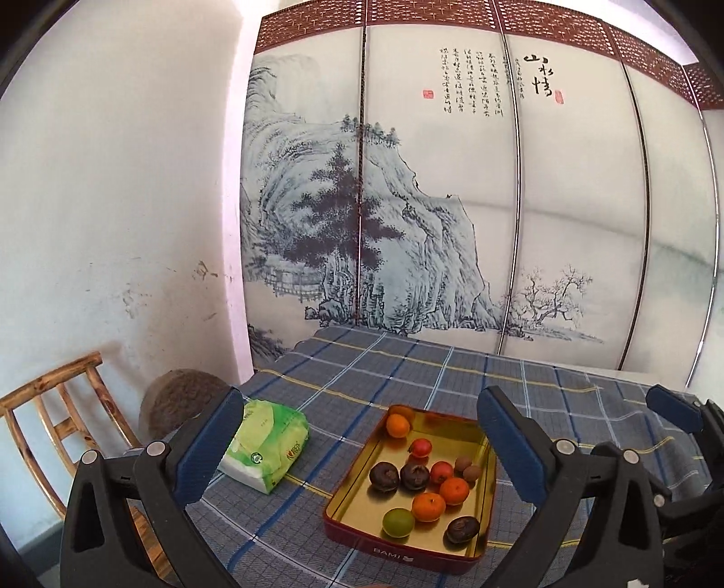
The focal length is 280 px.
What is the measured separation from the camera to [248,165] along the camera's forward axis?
904 mm

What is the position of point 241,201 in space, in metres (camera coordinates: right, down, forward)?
(-0.461, -0.408, 0.958)

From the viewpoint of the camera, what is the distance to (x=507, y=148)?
65.7cm

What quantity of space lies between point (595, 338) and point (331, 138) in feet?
3.599

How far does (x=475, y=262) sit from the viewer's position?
0.789 metres

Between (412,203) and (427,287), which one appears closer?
(412,203)

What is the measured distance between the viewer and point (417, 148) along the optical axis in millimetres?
734

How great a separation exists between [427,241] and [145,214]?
36.34 inches

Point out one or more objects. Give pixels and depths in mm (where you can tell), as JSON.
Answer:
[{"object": "round stool", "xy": [181, 398], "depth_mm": 789}, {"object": "green tissue pack", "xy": [267, 446], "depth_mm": 317}, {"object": "wooden chair", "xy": [50, 421]}, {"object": "green fruit", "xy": [397, 523], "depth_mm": 232}, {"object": "painted folding screen", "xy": [452, 226], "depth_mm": 780}, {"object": "red tin", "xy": [397, 550]}]

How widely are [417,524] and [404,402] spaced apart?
0.886ft

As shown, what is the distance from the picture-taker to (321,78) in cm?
72.8

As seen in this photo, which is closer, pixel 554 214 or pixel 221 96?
pixel 554 214

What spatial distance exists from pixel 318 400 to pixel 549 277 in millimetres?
744

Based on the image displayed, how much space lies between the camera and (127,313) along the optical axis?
669 millimetres

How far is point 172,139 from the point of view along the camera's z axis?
26.66 inches

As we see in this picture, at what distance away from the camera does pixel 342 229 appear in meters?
0.877

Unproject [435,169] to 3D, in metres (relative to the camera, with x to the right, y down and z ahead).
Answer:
(0.225, -0.412, 0.742)

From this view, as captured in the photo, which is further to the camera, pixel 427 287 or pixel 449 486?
pixel 427 287
